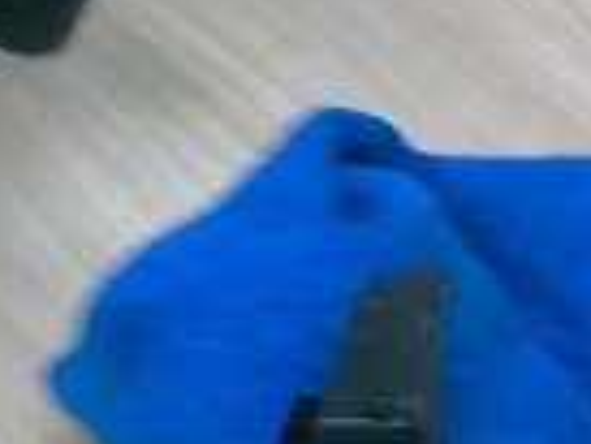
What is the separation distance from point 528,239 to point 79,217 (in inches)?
4.82

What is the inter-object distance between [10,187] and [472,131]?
0.127 metres

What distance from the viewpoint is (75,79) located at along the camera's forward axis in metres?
0.304

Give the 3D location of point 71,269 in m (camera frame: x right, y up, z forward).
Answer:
(-0.055, -0.013, 0.250)

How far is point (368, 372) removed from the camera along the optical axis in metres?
0.080

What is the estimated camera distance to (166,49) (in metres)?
0.308

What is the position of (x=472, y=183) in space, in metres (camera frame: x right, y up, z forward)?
(0.041, 0.009, 0.212)

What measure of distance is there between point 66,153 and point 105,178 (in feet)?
0.057

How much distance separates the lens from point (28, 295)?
246 millimetres

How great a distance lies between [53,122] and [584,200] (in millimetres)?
160

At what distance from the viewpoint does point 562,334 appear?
0.191 metres

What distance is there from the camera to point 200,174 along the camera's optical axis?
26.7 centimetres

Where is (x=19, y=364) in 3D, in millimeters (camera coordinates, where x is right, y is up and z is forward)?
(-62, -34, 232)

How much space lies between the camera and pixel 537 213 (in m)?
0.205

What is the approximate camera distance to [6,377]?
0.230 metres

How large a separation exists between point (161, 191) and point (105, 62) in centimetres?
6.4

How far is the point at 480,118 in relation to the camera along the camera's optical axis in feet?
0.873
